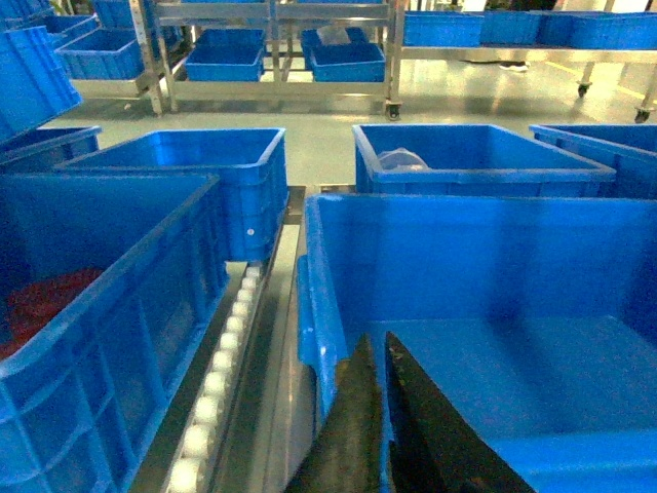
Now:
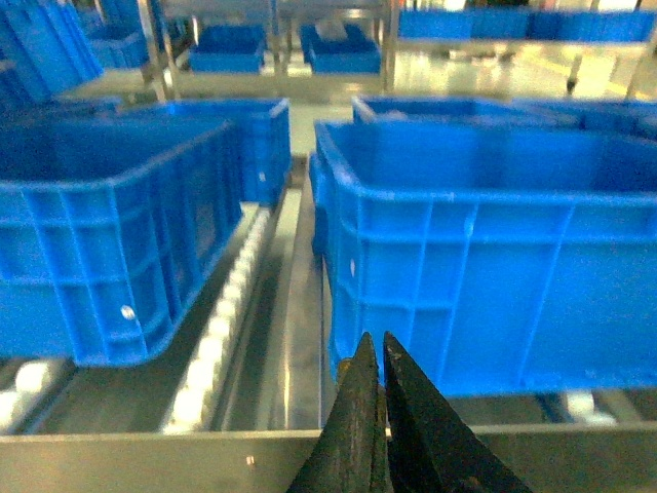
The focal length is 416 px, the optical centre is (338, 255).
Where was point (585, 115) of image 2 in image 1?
[618, 154]
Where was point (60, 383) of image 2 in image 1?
out of view
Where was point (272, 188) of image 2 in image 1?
[263, 243]
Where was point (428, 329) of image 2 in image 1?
out of view
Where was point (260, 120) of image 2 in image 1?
[247, 172]
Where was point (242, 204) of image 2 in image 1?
[228, 266]
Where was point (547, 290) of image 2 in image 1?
out of view
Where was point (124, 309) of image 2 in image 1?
out of view
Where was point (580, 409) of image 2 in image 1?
out of view
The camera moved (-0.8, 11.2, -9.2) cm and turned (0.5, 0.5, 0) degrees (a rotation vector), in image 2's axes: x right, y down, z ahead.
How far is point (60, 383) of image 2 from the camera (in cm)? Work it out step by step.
In image 1: out of view, so can't triangulate
Estimated depth ≈ 38.3 cm
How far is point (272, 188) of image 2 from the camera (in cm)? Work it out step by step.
In image 1: (263, 243)
Lens distortion: small
Without the rotation = (263, 243) rotated by (-0.5, -0.5, 0) degrees = (259, 247)
Shift in y = 247 - 188 = 59 px
Pixels from centre = 247 - 255 = -8 px
Depth = (focal length · move down - pixels from centre · move ahead) / shift = (416 · 11.2 - (-8) · (-9.2)) / 59 = (4659.2 - 73.6) / 59 = 4585.6 / 59 = 77.7 cm
